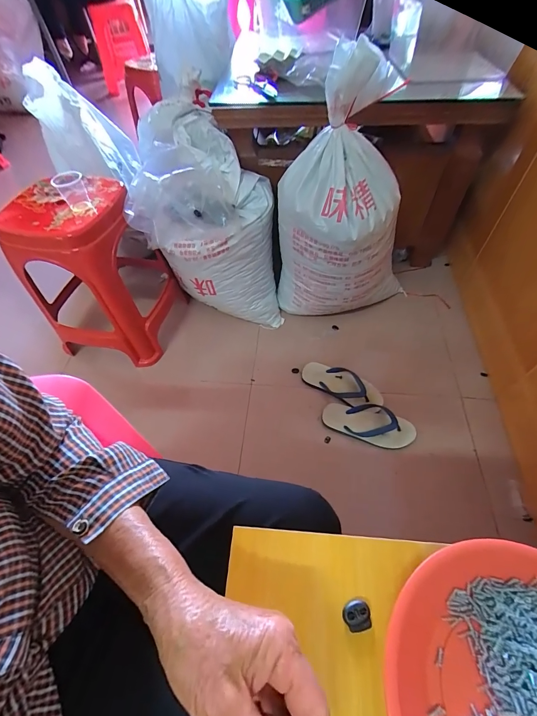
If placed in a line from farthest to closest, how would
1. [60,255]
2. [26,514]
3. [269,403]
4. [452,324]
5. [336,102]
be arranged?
[452,324]
[269,403]
[60,255]
[336,102]
[26,514]

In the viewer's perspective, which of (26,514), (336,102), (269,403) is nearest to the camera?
(26,514)

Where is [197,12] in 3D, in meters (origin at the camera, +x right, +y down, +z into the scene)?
(-0.201, -0.973, 0.916)

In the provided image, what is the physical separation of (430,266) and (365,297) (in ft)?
1.281

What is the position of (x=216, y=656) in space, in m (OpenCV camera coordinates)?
(-0.031, 0.179, 0.195)

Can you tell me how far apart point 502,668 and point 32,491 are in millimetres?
402

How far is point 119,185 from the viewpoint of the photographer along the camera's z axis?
0.821 metres

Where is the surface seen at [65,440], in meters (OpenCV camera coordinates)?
(-0.195, 0.079, 0.312)

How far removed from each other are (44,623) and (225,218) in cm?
75.3

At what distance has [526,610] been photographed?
0.818 ft

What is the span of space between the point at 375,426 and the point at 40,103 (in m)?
1.190

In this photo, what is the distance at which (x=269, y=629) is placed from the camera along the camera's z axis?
0.208m

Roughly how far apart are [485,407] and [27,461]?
988 mm

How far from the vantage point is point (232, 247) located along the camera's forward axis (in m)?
0.861

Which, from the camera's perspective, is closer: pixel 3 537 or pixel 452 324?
pixel 3 537

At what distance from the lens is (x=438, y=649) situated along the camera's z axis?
24.7cm

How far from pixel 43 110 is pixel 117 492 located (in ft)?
3.405

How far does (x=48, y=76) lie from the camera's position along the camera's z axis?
885 mm

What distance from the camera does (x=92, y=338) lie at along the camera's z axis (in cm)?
92.4

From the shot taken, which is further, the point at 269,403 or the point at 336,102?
the point at 269,403

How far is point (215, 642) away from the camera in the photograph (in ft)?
0.655

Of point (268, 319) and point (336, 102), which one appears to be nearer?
point (336, 102)

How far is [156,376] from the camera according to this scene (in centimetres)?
102.5
